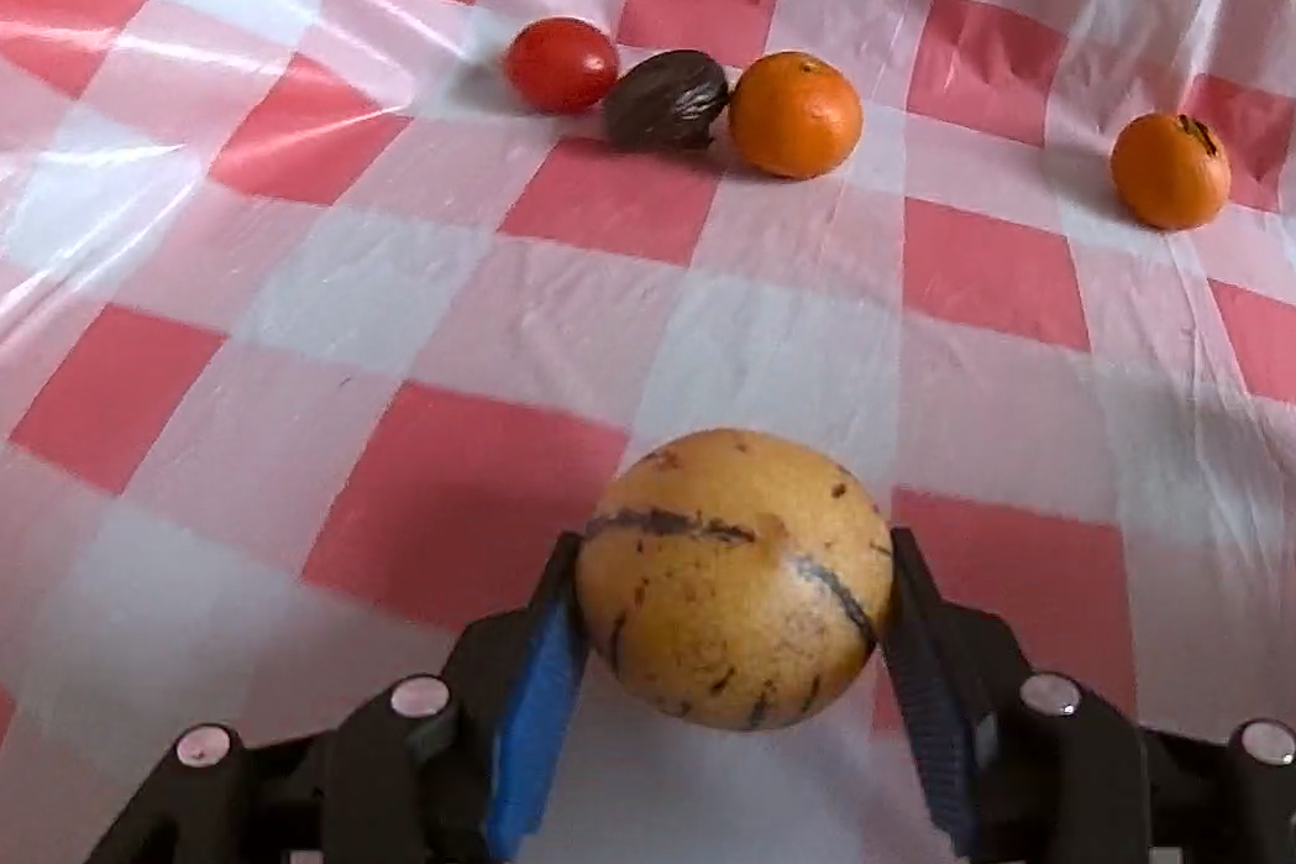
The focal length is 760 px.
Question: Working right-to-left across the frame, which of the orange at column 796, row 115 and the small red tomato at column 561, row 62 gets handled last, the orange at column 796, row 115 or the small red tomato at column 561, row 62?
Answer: the small red tomato

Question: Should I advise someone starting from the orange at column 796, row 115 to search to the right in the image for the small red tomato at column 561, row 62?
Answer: no

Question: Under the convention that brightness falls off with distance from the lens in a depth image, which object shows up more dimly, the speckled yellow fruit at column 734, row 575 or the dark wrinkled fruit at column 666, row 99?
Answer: the dark wrinkled fruit

